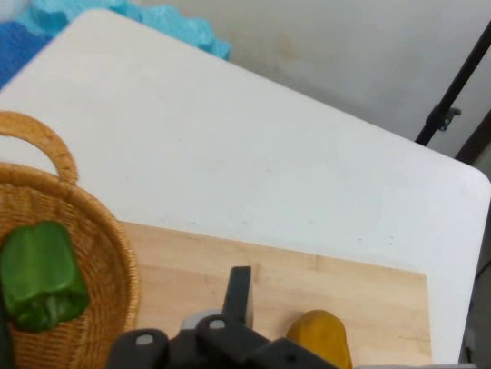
- From this vantage point, how far off is the basket at pixel (x=93, y=300) in m? A rough figure will do. Reply in plain English.
- The distance between the camera and the basket at pixel (x=93, y=300) comes out to 0.51 metres.
- Need the green pepper at pixel (x=40, y=276)'s length. Use m. A rough figure will do. Reply in plain English.
- At its longest, the green pepper at pixel (x=40, y=276) measures roughly 0.09 metres.
- What's the distance to the green pepper at pixel (x=40, y=276) from the camera position in m? A rough figure will do. Reply in plain English.
- The distance between the lens and the green pepper at pixel (x=40, y=276) is 0.45 metres.
